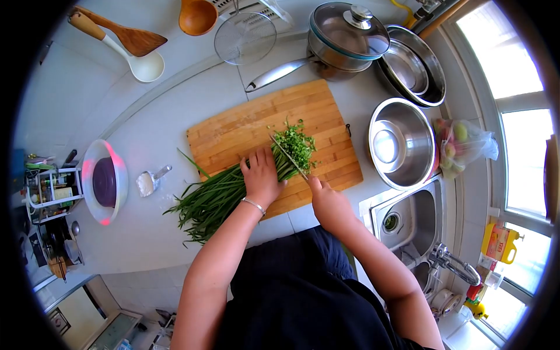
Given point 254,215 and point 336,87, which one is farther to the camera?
point 336,87

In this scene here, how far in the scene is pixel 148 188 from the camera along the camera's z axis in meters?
0.45

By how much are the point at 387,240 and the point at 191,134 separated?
90.2 centimetres

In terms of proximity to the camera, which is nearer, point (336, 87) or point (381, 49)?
point (381, 49)

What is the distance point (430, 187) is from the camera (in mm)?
542

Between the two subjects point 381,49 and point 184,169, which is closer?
point 381,49

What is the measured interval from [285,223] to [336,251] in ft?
0.55

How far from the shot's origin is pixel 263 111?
46.1cm

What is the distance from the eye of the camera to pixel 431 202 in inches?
22.46

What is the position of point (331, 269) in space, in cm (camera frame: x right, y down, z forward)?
(10.3, 20.3, 35.7)

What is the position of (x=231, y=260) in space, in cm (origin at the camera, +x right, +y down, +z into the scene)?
(-9.7, 14.6, 28.8)

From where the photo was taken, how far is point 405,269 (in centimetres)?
25.4

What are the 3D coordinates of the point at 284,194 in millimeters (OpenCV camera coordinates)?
(-1, 42, 479)

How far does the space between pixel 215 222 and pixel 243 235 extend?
0.16 m

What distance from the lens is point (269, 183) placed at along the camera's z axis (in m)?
0.40

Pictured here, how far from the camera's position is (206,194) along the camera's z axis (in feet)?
1.47

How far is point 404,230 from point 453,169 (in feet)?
1.28

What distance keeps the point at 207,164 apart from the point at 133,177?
325 millimetres

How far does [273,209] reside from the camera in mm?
480

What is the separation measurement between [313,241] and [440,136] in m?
0.58

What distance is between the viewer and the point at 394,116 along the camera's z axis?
1.410 ft
